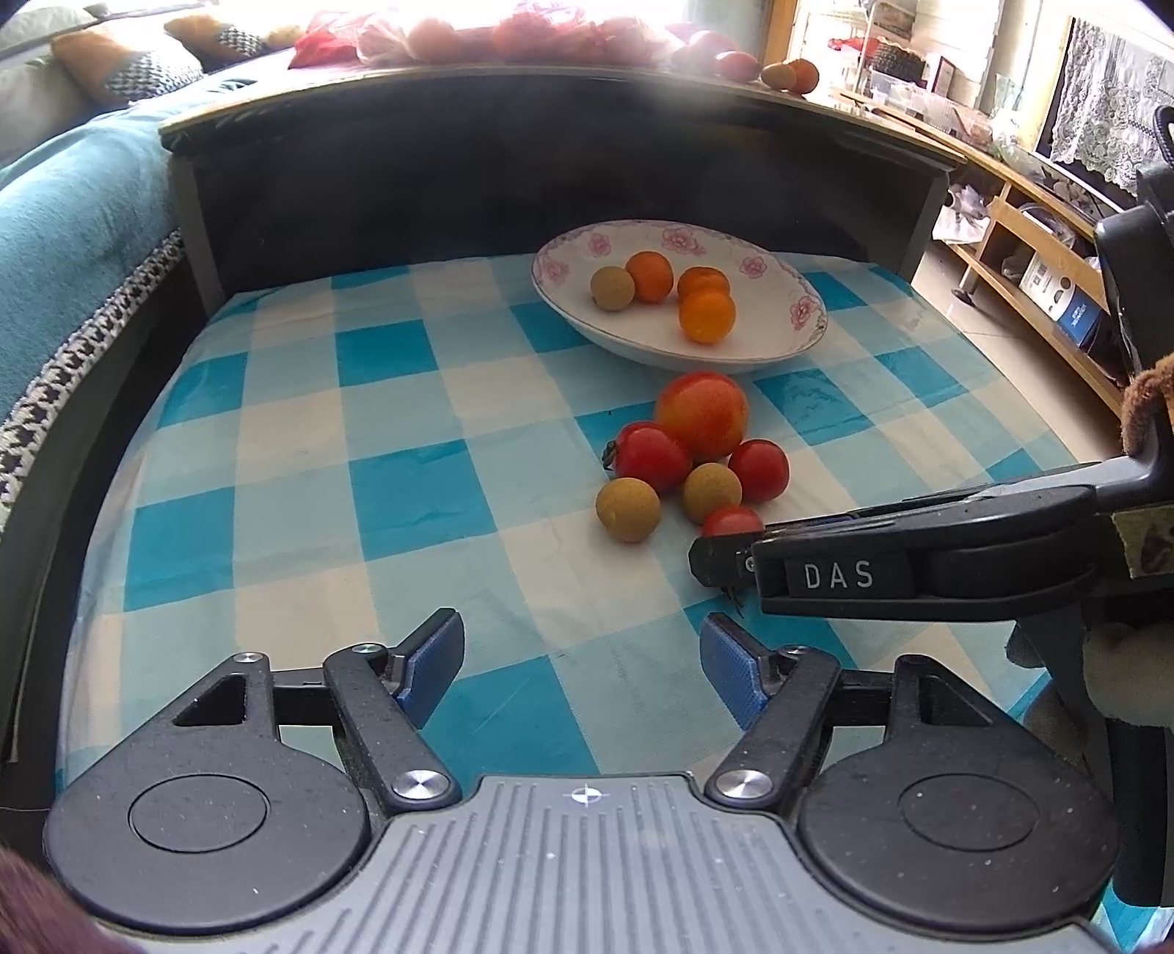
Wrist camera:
What is wider in real life, the big orange-red fruit located at (703, 409) or the little yellow-green fruit located at (625, 505)? Format: JSON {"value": "big orange-red fruit"}
Given that the blue-and-white checked cloth located at (365, 452) won't move, must the little yellow-green fruit located at (625, 505) go left or right to reach it? Format: JSON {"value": "left"}
To place the blue-and-white checked cloth located at (365, 452) at the big orange-red fruit located at (703, 409), which direction across the image would it travel, left or right? Format: JSON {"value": "right"}
